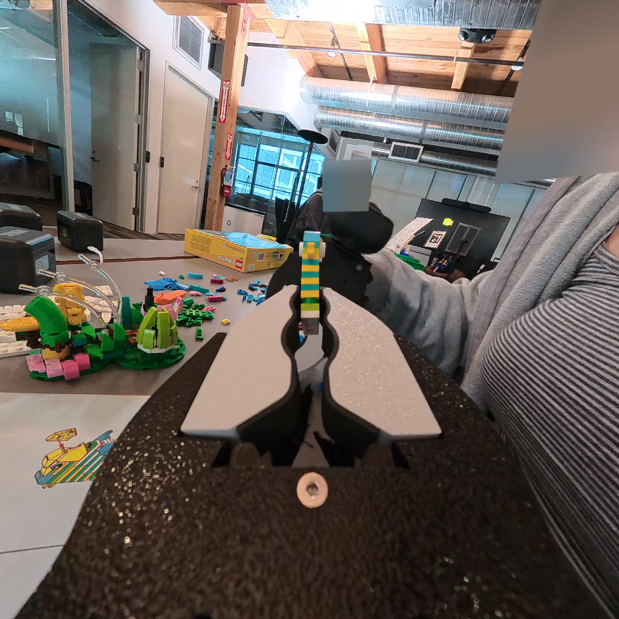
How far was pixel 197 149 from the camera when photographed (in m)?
4.593

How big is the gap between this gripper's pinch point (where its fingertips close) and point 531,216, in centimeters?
28.9

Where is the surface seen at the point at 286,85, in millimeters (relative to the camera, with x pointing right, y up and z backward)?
(-384, 3686, -4269)

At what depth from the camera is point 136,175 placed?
3.911 meters

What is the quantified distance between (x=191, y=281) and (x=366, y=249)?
1.279ft

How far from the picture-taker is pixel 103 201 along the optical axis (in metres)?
4.172

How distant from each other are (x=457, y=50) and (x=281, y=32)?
2439 mm

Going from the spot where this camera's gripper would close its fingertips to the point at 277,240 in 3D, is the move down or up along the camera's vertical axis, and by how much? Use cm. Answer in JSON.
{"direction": "up", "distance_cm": 59.3}

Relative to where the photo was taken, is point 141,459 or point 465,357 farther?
point 465,357

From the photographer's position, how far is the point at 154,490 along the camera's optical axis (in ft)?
0.171

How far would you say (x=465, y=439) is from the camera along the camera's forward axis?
0.062 metres

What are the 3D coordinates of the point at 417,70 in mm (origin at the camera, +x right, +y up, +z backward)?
(1715, 3802, -4131)

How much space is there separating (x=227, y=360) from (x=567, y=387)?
0.211 m

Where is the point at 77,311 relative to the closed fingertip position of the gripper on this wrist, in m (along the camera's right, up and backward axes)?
(-0.187, -0.011, -0.065)

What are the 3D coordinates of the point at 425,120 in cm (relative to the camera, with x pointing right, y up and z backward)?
(202.9, 330.1, -453.4)

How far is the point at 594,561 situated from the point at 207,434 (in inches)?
8.29

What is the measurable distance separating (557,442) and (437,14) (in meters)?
3.166

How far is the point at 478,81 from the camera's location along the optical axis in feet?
13.085

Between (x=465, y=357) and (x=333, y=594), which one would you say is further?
(x=465, y=357)

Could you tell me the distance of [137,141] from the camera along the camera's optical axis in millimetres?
3744

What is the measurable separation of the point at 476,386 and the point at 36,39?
460.3 centimetres

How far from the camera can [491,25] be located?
2.011m

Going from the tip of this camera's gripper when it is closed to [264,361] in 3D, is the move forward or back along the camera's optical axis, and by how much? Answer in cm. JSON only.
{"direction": "back", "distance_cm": 6.1}

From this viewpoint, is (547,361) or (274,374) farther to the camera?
(547,361)

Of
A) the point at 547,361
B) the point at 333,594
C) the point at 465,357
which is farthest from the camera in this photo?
the point at 465,357

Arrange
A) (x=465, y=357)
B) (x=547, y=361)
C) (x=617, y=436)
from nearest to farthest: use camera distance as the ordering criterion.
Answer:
(x=617, y=436) < (x=547, y=361) < (x=465, y=357)

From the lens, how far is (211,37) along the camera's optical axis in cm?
405.0
